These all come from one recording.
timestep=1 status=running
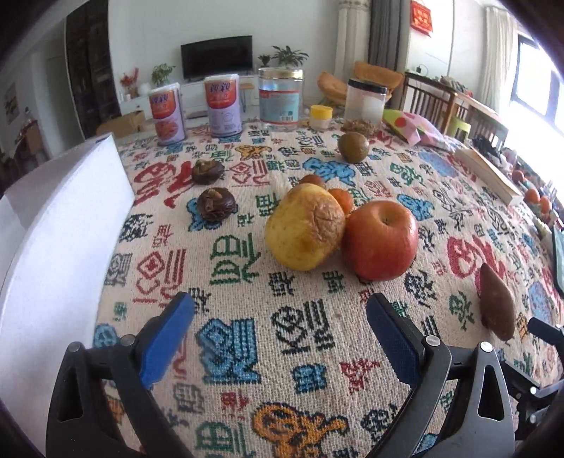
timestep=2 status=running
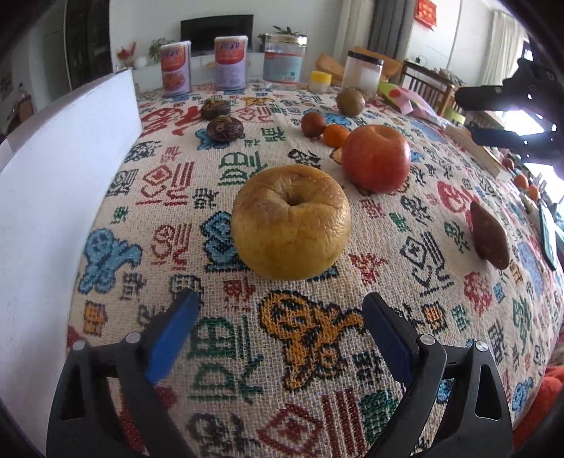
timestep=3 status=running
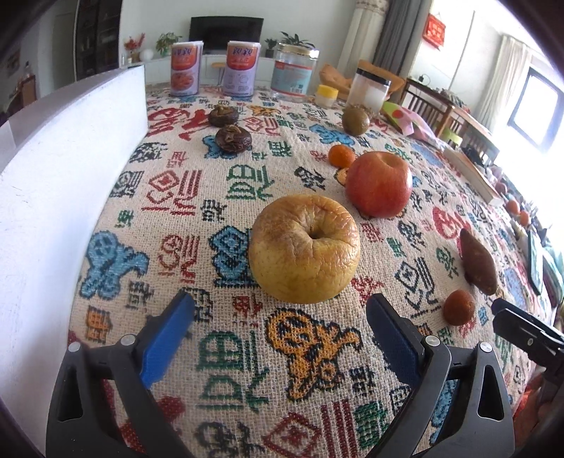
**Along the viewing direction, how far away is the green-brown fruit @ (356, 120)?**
307mm

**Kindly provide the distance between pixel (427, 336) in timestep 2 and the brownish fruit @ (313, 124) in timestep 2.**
239mm

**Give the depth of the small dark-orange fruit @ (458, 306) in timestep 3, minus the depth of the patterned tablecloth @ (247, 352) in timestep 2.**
27mm

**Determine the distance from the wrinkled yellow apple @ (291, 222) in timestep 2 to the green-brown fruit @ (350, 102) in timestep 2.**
303mm

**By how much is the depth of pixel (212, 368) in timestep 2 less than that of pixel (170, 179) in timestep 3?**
92mm

